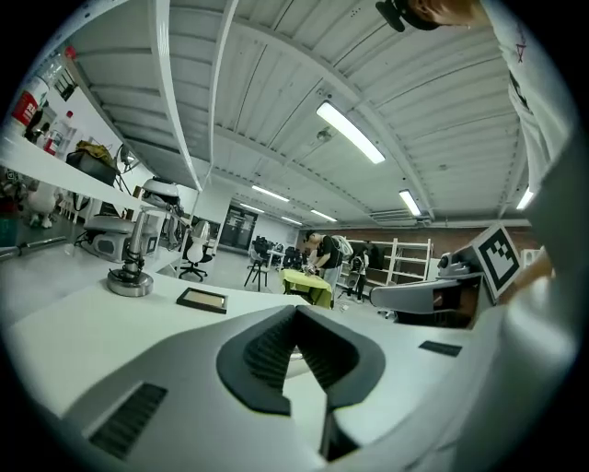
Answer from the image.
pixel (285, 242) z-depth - 16.0 feet.
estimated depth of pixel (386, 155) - 6.2 feet.
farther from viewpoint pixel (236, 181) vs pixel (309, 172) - Pixel (236, 181).
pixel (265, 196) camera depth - 14.8 feet.
